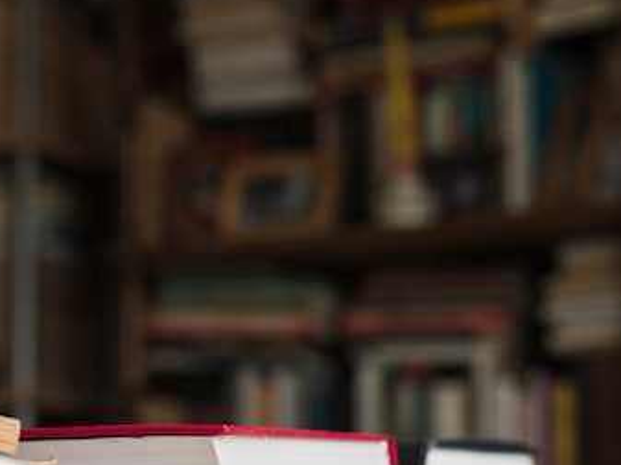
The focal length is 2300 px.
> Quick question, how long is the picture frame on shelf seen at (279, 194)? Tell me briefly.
Approximately 20 centimetres.
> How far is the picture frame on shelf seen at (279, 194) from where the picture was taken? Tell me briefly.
385 centimetres from the camera.
